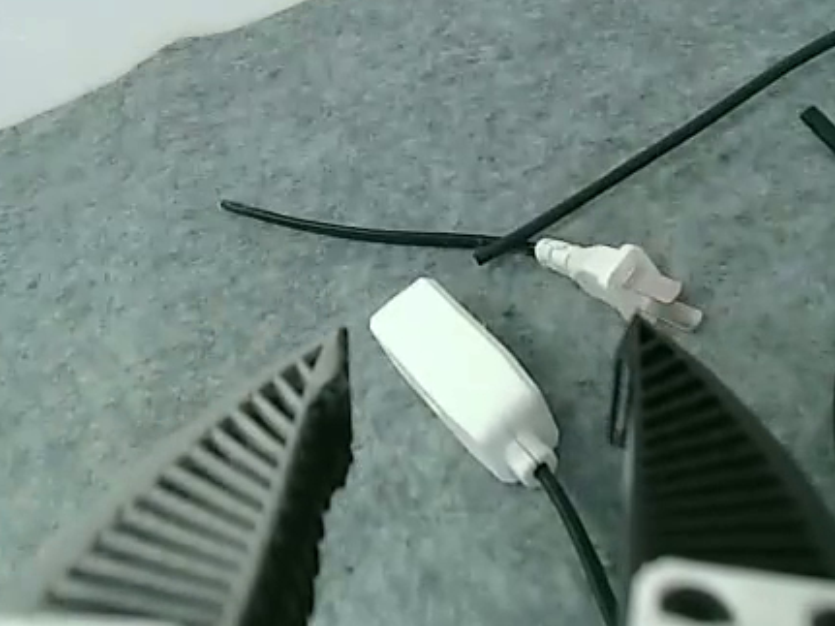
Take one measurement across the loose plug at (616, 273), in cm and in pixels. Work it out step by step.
True size ~ 4.1 cm
Endpoints: (570, 243), (697, 325)
Apparent size = sqrt((697 - 570)**2 + (325 - 243)**2) = 151 px
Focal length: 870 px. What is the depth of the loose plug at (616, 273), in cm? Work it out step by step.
Depth = focal length * true size / apparent size = 870 * 4.1 / 151 = 23.6 cm
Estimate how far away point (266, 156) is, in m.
0.34
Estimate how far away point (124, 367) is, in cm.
28.7
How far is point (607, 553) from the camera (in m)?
0.19
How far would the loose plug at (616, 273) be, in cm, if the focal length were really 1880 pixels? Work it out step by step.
Depth = focal length * true size / apparent size = 1880 * 4.1 / 151 = 51.0 cm
